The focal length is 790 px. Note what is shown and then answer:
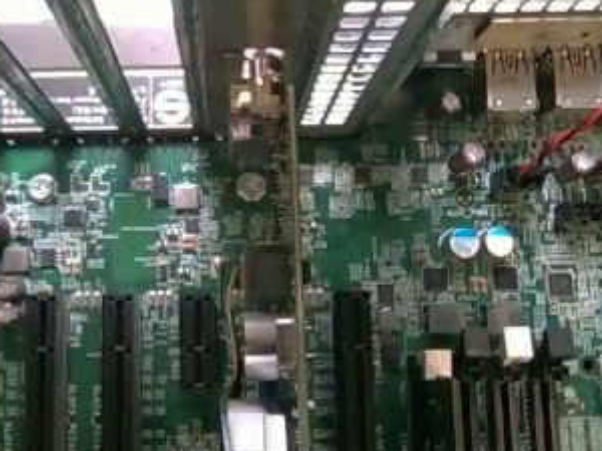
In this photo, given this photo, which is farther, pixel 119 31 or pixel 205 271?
pixel 205 271

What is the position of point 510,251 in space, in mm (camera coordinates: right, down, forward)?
(55, 7, 219)

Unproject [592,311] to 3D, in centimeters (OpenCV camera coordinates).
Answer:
(7.8, 2.3, 22.5)

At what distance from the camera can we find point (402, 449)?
8.47 inches

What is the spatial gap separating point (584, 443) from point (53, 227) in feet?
0.502

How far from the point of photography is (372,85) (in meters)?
0.179

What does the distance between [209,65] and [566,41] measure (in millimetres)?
103

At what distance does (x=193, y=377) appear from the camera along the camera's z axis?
0.211m

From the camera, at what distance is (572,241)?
0.227 meters

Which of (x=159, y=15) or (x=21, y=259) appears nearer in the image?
(x=159, y=15)

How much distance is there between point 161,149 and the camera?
0.220 meters

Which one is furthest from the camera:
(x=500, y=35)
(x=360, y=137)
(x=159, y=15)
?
(x=360, y=137)

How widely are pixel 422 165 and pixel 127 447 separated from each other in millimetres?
111

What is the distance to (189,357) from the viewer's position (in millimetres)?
212

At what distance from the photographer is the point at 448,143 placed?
0.227 meters

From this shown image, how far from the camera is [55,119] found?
200mm

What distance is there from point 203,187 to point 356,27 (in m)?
0.090

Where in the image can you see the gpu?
[263, 355]
